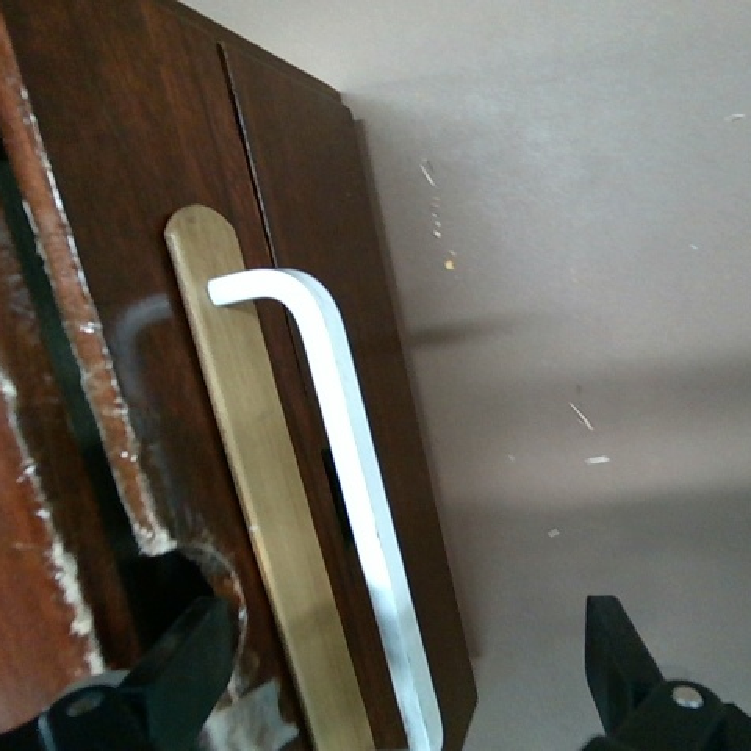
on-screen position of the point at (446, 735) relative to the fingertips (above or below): below
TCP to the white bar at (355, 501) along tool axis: 6 mm
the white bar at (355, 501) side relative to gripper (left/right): left
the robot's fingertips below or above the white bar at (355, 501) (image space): below
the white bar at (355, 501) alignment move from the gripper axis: left 15 mm and up 29 mm
